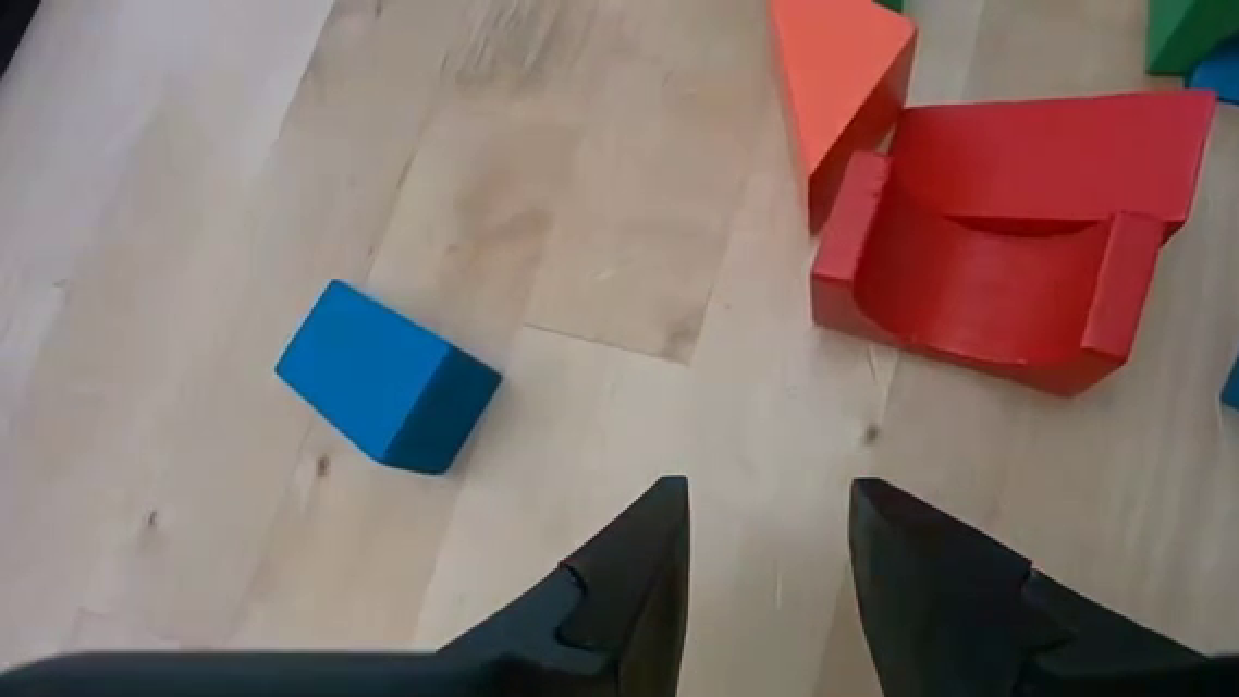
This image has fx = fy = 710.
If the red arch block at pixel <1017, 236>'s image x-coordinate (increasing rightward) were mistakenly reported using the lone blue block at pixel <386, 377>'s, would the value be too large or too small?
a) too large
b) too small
b)
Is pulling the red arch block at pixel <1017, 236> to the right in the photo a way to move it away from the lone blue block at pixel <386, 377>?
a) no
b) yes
b)
